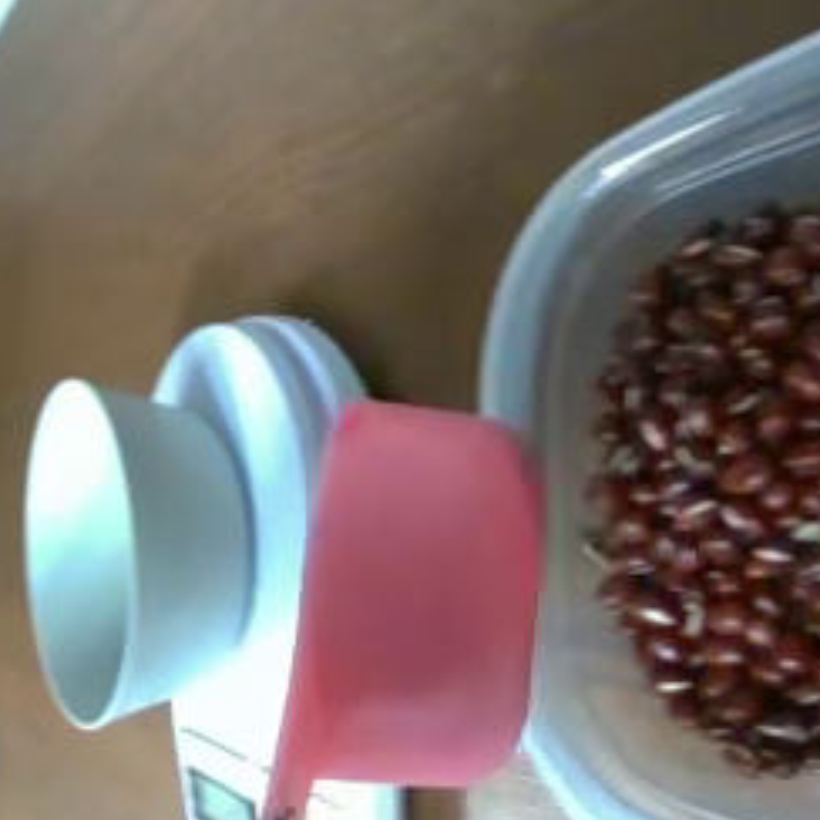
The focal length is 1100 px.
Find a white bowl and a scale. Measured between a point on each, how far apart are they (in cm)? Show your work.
White bowl: at (139, 562), depth ≈ 32.8 cm
Scale: at (257, 374), depth ≈ 35.9 cm
Difference across the image ≈ 6.9 cm
Depth difference = 35.9 - 32.8 = 3.1 cm
Straight-line distance = √(difference across the image² + depth difference²) = √(6.9² + 3.1²) = 7.6 cm
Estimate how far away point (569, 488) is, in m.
0.195
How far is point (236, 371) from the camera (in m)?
0.369
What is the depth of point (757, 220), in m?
0.172
